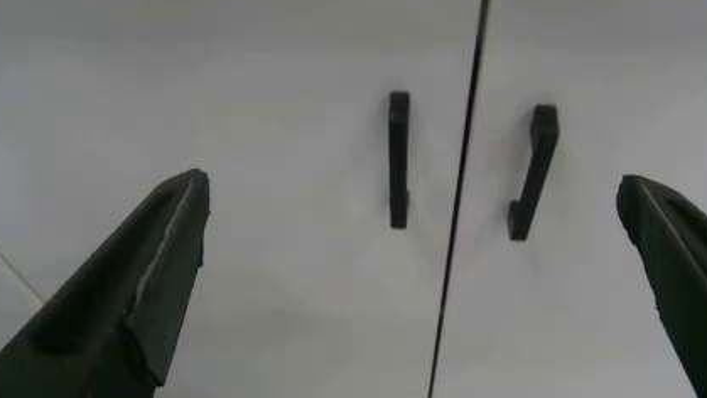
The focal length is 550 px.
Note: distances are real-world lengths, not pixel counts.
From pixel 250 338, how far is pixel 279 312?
0.063m

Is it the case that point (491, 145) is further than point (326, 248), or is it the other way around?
point (326, 248)

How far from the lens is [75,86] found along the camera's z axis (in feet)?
1.150

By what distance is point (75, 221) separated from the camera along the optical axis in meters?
0.472

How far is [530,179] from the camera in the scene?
328 mm

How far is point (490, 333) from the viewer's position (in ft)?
1.634

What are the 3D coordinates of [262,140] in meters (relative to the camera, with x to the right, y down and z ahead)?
(-0.060, -0.039, 0.373)

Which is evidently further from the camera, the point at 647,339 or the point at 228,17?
the point at 647,339

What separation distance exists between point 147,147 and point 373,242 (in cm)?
18.0

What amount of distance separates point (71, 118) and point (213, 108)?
0.328ft

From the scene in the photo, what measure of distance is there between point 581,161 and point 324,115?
16.2cm

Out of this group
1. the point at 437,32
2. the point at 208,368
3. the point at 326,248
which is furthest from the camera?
the point at 208,368

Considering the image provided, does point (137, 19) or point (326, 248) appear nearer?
point (137, 19)

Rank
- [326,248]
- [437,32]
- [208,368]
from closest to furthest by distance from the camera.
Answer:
[437,32] → [326,248] → [208,368]

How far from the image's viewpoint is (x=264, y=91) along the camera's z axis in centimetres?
34.0

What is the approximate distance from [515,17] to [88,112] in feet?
0.893

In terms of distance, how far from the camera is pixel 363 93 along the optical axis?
0.331 meters

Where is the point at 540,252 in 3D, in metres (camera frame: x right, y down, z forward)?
(0.140, 0.040, 0.406)

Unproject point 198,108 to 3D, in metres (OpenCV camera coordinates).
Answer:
(-0.098, -0.057, 0.355)

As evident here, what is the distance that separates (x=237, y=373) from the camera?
2.095 feet

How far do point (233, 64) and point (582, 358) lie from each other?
408 mm

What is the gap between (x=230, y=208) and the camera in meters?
0.432

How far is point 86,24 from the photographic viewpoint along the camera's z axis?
0.311 meters
